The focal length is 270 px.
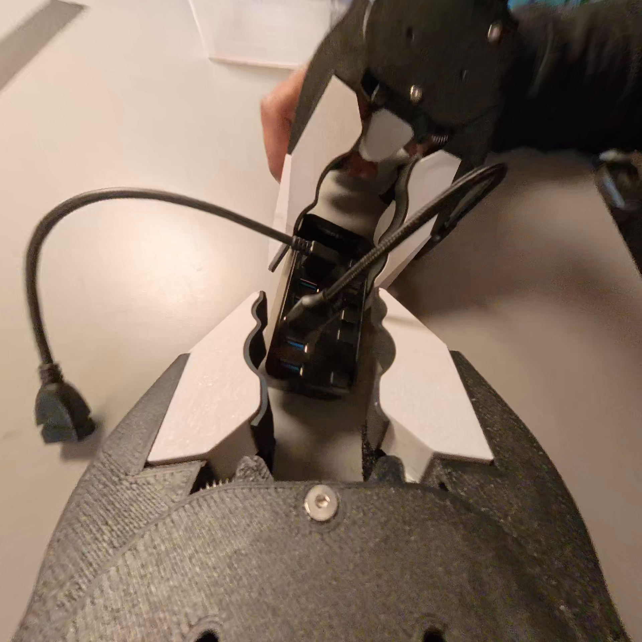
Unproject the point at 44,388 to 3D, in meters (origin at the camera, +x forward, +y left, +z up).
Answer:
(0.126, 0.129, -0.032)

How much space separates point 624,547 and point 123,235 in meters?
0.355

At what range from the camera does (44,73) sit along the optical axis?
0.264 meters

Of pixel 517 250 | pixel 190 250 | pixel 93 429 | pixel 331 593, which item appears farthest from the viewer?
pixel 517 250

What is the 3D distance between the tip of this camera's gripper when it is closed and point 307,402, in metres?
0.064

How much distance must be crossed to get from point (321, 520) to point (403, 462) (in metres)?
0.028

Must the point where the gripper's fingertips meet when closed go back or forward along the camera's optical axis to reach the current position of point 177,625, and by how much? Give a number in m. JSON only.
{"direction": "back", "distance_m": 0.115}

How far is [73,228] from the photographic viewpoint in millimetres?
193

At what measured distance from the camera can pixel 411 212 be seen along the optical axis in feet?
0.506

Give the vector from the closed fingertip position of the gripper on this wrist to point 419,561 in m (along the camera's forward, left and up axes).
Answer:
(-0.109, -0.016, -0.054)

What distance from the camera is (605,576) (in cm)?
13.5

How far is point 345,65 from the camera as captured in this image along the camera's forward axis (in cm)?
13.1

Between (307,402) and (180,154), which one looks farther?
(180,154)

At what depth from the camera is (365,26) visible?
4.87 inches

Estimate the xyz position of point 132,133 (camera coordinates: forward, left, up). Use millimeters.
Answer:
(240, 168, 167)

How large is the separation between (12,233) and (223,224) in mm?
141

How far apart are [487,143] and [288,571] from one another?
0.195 metres

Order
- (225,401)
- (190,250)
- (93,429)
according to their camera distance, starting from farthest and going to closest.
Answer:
(190,250)
(93,429)
(225,401)

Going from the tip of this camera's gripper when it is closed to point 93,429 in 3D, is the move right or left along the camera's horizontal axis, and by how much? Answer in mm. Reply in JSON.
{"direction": "left", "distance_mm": 119}

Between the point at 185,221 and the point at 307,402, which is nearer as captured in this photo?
the point at 307,402

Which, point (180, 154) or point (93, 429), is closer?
point (93, 429)

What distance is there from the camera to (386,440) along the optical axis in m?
0.072

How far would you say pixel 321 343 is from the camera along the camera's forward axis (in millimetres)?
134

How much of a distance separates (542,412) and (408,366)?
14.3cm

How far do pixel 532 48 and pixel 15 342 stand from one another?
418mm

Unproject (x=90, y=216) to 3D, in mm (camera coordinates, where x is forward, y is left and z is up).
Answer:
(199, 170, 77)

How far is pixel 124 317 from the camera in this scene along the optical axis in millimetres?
169
